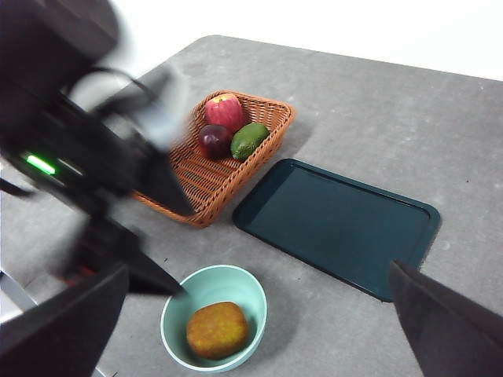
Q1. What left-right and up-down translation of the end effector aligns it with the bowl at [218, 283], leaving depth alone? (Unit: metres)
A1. left 0.050, down 0.203

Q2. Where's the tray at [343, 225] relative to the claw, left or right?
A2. right

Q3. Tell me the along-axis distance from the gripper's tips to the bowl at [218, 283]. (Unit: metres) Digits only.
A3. 0.270

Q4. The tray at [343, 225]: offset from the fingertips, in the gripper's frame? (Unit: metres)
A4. right 0.121, down 0.162, forward 0.347

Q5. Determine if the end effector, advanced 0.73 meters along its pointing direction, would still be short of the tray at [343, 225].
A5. no

